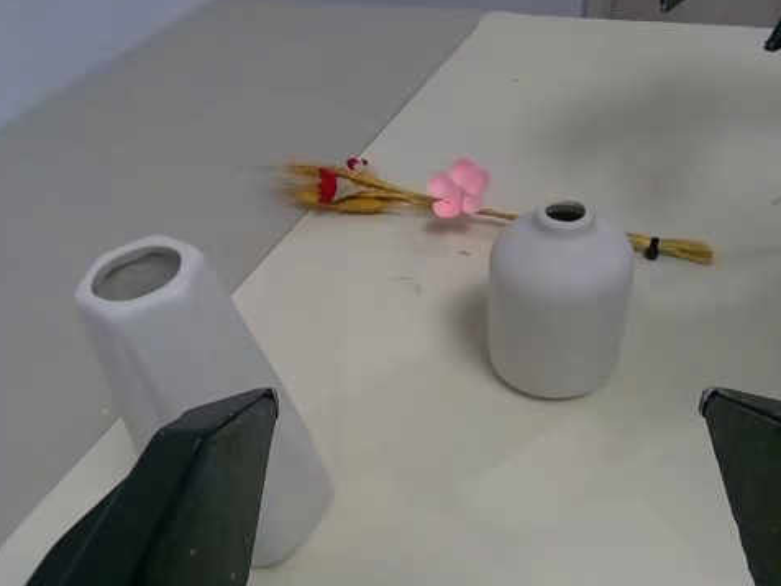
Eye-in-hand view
Taking its longest dimension, the short rounded white vase at (x=560, y=263) measures about 3.6 inches.
The true width of the short rounded white vase at (x=560, y=263) is 2.5 inches.
From the camera's viewpoint, the farther of the pink flower at (x=456, y=189) and the short rounded white vase at (x=560, y=263) is the pink flower.
The real width of the pink flower at (x=456, y=189) is roughly 1.5 inches.
